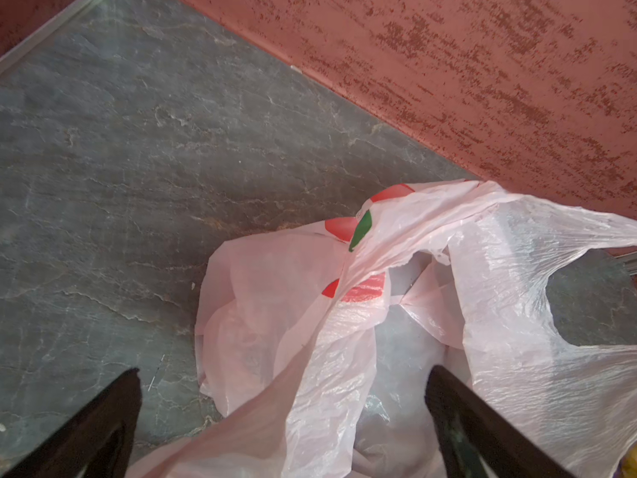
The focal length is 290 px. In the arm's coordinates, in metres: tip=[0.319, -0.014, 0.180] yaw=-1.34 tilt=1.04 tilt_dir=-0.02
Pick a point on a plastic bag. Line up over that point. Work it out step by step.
Plastic bag: at (294, 302)
Where the gripper would land: (198, 394)
Gap right in the picture ≈ 0.039 m
Gap up in the picture ≈ 0.046 m
Picture right, in the arm's axes = (cos(yaw), sin(yaw)) = (cos(-1.34), sin(-1.34)) = (0.229, -0.973)
Picture up, in the arm's axes = (-sin(yaw), cos(yaw)) = (0.973, 0.229)
Move = gap right * picture right + gap up * picture up = 0.039 * (0.229, -0.973) + 0.046 * (0.973, 0.229) = (0.054, -0.027) m
New position = tip + move = (0.319, -0.014) + (0.054, -0.027) = (0.373, -0.041) m
Length of the move = sqrt(0.054^2 + (-0.027)^2) = 0.060 m
Lined up already (within 0.02 m)? 0.060 >= 0.02, so no
